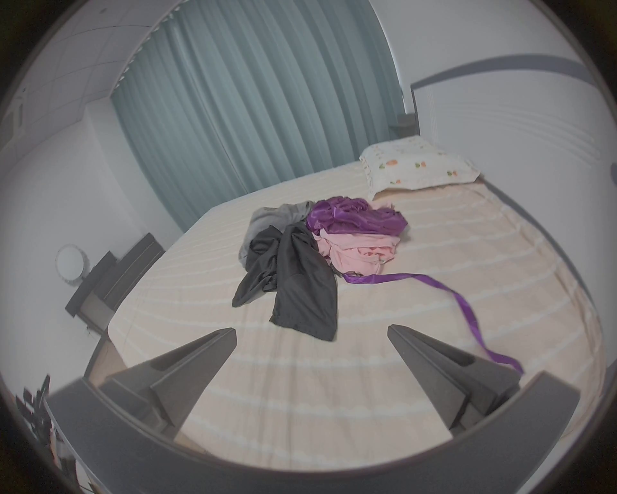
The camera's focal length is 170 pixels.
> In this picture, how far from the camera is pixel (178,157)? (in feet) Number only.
5.1
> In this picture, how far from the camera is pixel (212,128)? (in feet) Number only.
4.3
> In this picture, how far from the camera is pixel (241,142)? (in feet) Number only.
4.6
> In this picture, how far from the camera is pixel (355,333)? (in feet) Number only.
0.9
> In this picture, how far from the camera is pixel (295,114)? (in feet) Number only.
3.9
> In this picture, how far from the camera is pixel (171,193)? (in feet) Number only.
6.4
